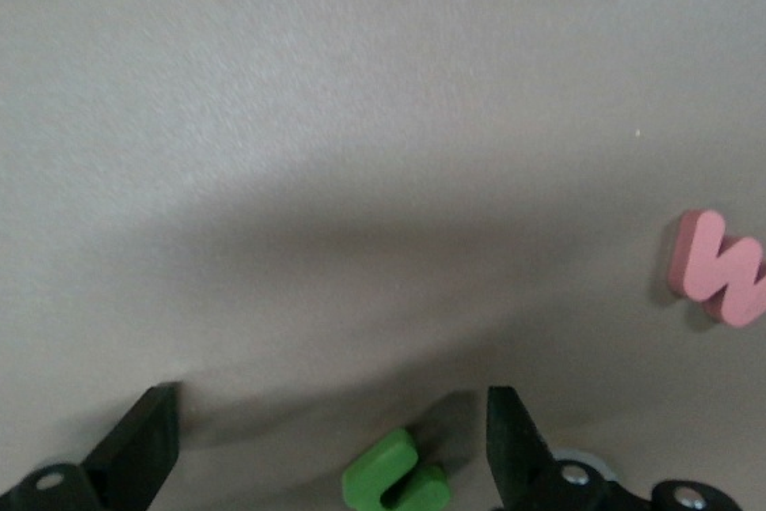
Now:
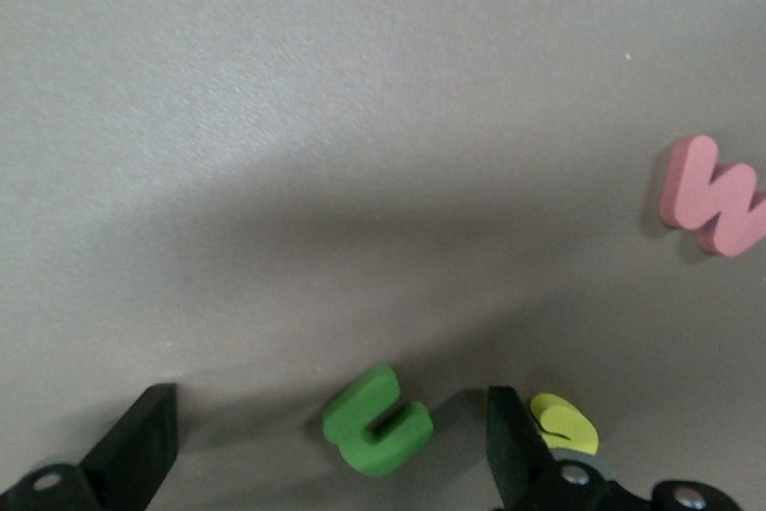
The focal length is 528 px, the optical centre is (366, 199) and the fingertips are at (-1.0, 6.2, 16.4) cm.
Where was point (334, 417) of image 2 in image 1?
[354, 482]
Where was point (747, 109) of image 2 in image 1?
[752, 184]
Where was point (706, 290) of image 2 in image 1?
[714, 356]
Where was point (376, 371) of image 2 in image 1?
[394, 436]
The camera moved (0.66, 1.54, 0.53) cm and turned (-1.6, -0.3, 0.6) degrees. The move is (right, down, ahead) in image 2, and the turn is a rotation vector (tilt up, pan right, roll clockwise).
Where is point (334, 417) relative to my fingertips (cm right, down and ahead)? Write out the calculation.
In image 1: (354, 482)
Lens distortion: small
Without the rotation = (354, 482) rotated by (1.6, 0.3, -0.6) degrees = (360, 463)
Disparity in y = 463 - 417 = 46 px
Pixels from centre = 463 - 199 = 264 px
Depth = (focal length * move down - pixels from centre * move ahead) / disparity = (528 * 1.54 - 264 * 0.53) / 46 = (813.12 - 139.92) / 46 = 673.2 / 46 = 14.6 cm
Right of the camera = (x - centre x) * depth / focal length = (334 - 366) * 14.6 / 528 = -0.9 cm
Down from the camera = (y - centre y) * depth / focal length = (417 - 199) * 14.6 / 528 = 6.0 cm
From the fingertips = (right, down, depth) - fingertips = (-0.9, 6.0, 14.6) - (-1.0, 6.2, 16.4) = (0.1, -0.2, -1.8) cm
Between the fingers? yes
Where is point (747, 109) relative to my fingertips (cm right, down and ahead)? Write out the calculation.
In image 1: (752, 184)
Lens distortion: small
Without the rotation = (752, 184) rotated by (1.6, 0.3, -0.6) degrees = (757, 165)
Disparity in y = 165 - 109 = 56 px
Pixels from centre = 165 - 199 = -34 px
Depth = (focal length * move down - pixels from centre * move ahead) / disparity = (528 * 1.54 - (-34) * 0.53) / 56 = (813.12 - (-18.02)) / 56 = 831.14 / 56 = 14.8 cm
Right of the camera = (x - centre x) * depth / focal length = (747 - 366) * 14.8 / 528 = 10.7 cm
Down from the camera = (y - centre y) * depth / focal length = (109 - 199) * 14.8 / 528 = -2.5 cm
From the fingertips = (right, down, depth) - fingertips = (10.7, -2.5, 14.8) - (-1.0, 6.2, 16.4) = (11.7, -8.7, -1.6) cm
Between the fingers? no
